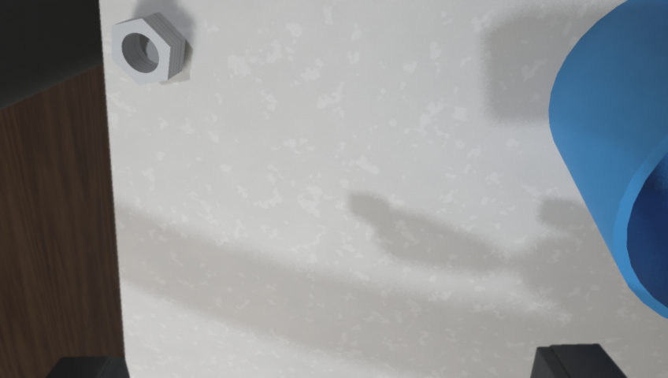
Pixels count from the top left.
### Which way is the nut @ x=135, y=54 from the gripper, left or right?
Left, I think.

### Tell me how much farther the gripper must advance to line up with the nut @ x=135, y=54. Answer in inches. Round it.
6 in or so.

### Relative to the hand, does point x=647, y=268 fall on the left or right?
Should be right.

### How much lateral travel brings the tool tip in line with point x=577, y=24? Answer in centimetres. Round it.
Roughly 9 cm to the right.

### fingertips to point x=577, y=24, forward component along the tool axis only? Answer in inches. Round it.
That'd be 4 in.

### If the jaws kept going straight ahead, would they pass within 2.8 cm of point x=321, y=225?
no

